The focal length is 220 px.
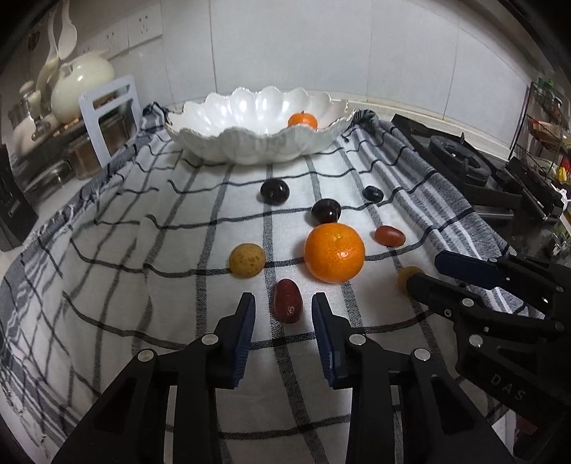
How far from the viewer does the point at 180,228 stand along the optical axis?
19.7 centimetres

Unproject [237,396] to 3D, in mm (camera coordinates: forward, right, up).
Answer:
(106, -27, -92)

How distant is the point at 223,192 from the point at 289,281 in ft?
0.445

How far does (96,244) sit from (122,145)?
0.874ft

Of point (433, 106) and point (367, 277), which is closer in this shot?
point (367, 277)

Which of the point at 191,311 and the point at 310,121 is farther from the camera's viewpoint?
the point at 310,121

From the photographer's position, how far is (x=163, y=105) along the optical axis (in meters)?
0.377

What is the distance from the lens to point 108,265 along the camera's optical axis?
16.7cm

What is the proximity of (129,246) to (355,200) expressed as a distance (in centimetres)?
24.2

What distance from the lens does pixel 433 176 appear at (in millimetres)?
202

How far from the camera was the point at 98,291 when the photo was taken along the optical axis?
0.486ft

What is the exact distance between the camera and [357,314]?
14.2cm

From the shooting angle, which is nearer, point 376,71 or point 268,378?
point 268,378

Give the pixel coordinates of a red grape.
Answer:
(287, 301)

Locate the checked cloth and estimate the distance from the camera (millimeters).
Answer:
[107, 286], 153 millimeters

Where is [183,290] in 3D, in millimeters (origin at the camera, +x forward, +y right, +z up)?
(154, -76, -37)

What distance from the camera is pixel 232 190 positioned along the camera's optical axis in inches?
9.24

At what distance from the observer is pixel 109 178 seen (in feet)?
0.871

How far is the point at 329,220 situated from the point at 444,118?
0.574 m

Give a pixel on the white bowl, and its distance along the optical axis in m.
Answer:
(214, 141), 0.205 m
